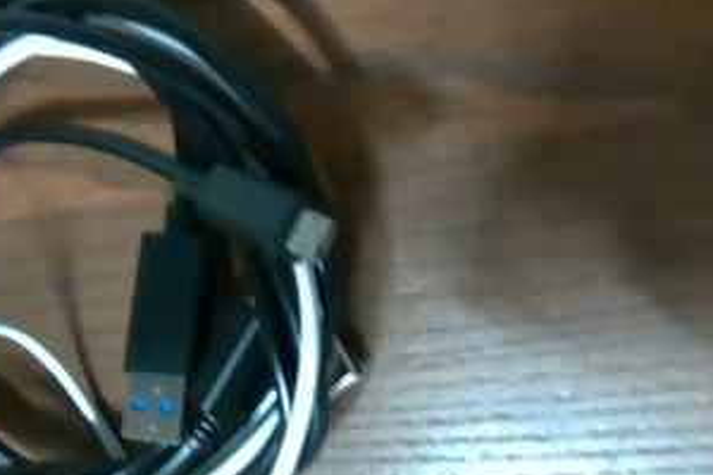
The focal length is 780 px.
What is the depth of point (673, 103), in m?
0.124
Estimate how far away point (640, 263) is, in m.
0.131
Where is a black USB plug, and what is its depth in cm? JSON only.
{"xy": [170, 273], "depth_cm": 14.3}
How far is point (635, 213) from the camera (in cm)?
13.0
